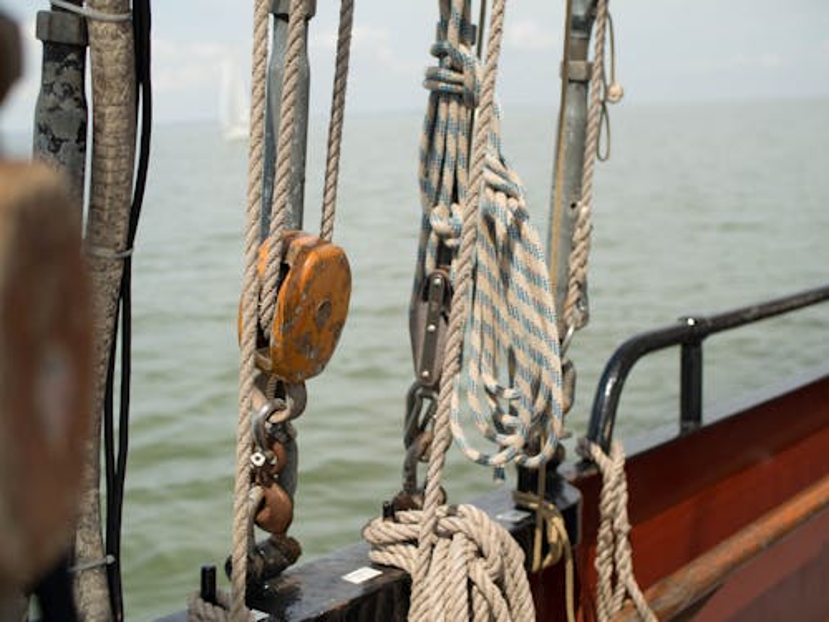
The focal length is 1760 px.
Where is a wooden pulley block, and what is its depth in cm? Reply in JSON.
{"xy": [307, 306], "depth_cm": 227.7}
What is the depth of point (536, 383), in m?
2.653
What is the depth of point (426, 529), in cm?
250.9
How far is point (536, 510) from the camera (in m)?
2.831
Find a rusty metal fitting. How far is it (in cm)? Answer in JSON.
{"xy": [276, 510], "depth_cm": 236.0}
